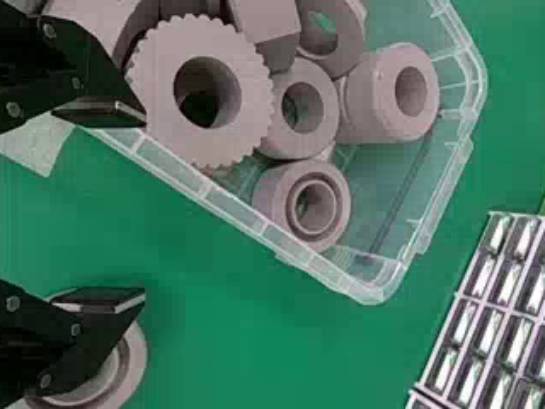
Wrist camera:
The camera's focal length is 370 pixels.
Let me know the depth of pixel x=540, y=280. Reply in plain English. The camera sees pixel x=540, y=280 at a depth of 19.6 in.
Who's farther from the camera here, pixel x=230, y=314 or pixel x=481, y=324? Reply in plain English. Depth comparison of pixel x=230, y=314 and pixel x=481, y=324: the farther is pixel x=481, y=324.
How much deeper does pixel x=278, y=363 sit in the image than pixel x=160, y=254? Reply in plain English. Compared with pixel x=160, y=254, pixel x=278, y=363 is farther from the lens by 2.9 in.
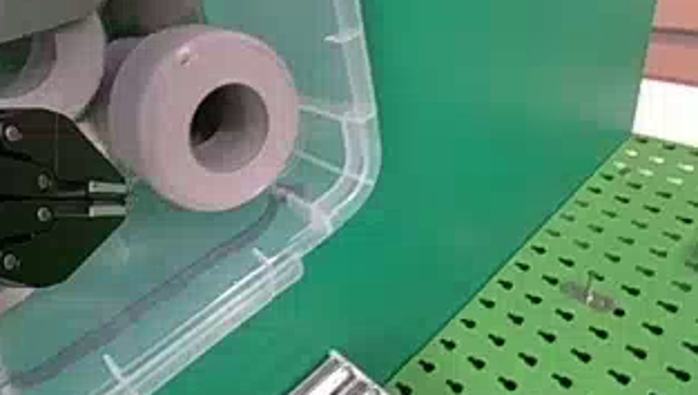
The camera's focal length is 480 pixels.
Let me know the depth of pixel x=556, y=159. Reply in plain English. The camera sees pixel x=556, y=159 at a depth of 32.9 in.
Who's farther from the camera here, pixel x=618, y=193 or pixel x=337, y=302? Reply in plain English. Depth comparison of pixel x=618, y=193 and pixel x=337, y=302: the farther is pixel x=618, y=193.
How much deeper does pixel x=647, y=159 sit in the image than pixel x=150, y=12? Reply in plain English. Compared with pixel x=150, y=12, pixel x=647, y=159 is farther from the lens by 29.0 in.
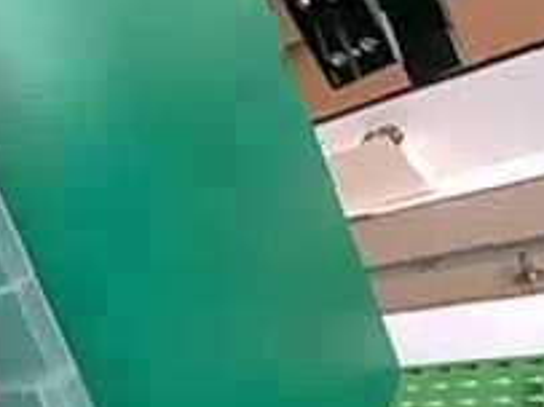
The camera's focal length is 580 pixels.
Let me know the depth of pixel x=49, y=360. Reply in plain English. The camera sees pixel x=49, y=360 at a depth of 9.8 in.
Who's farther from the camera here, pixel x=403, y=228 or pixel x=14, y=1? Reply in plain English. Depth comparison of pixel x=403, y=228 and pixel x=14, y=1: the farther is pixel x=403, y=228.
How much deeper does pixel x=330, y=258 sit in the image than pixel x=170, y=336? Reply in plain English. Compared with pixel x=170, y=336, pixel x=330, y=258 is farther from the lens by 16.8 in.
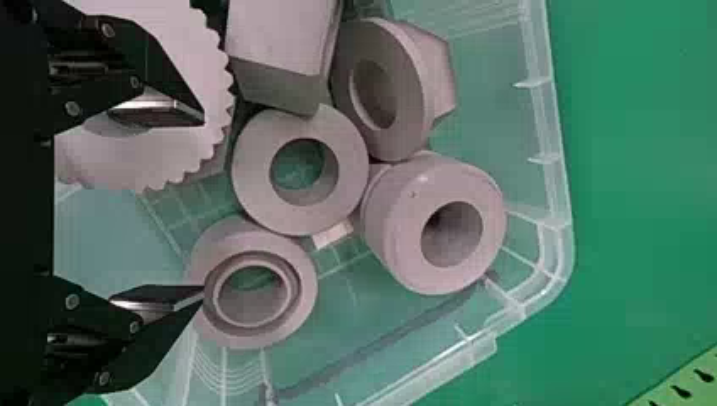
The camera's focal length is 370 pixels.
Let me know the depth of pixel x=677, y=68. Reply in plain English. The camera sees pixel x=677, y=68 at a depth of 16.8 in.
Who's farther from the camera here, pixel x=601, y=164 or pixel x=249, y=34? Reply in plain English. Depth comparison of pixel x=601, y=164 and pixel x=249, y=34: the farther is pixel x=601, y=164.
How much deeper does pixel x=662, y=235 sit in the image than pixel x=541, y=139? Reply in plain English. Compared with pixel x=541, y=139, pixel x=662, y=235 is farther from the lens by 11.2 in.
